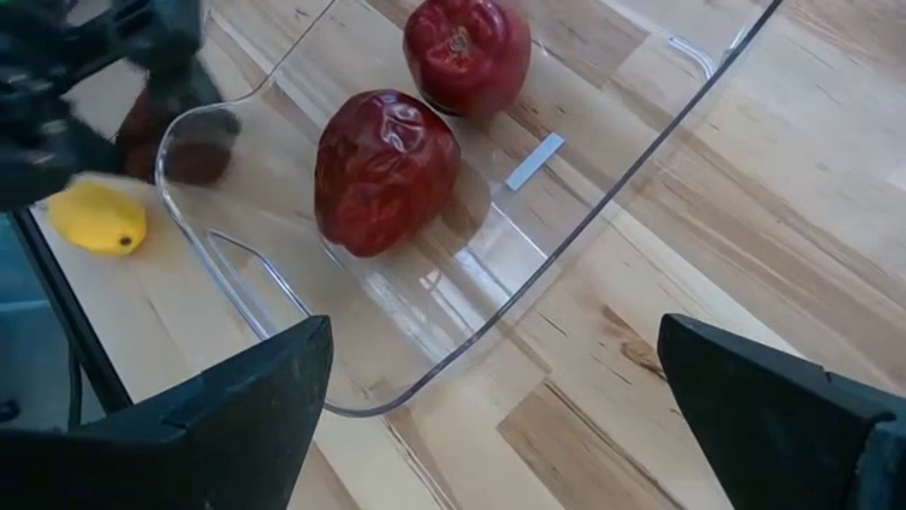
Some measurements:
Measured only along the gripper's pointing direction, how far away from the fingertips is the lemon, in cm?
20.6 centimeters
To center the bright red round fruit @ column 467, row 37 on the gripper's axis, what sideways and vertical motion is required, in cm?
0.8 centimeters to the left, 7.7 centimeters up
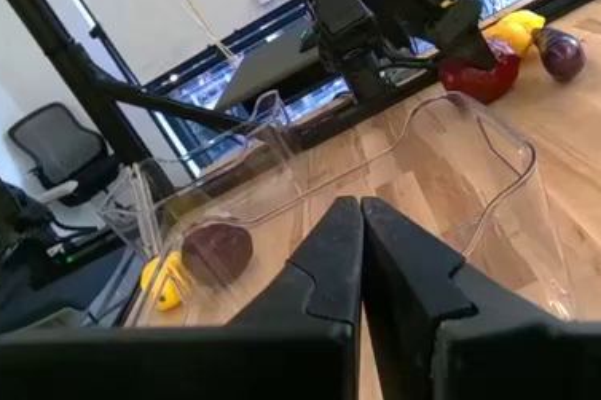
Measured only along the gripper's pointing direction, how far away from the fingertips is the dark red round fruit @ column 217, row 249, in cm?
36.0 centimeters
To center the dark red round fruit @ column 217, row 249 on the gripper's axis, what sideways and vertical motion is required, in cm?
11.4 centimeters to the left, 24.4 centimeters down
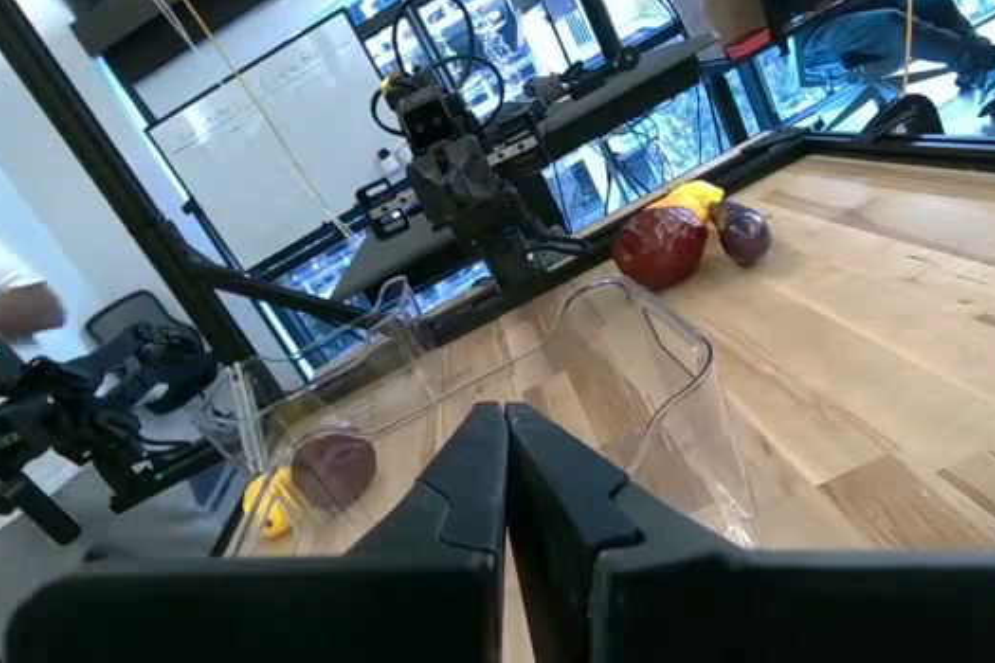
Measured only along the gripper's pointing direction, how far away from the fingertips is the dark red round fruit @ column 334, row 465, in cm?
35.1 centimeters
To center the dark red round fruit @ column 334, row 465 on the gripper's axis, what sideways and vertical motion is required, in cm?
11.3 centimeters to the left, 23.8 centimeters down
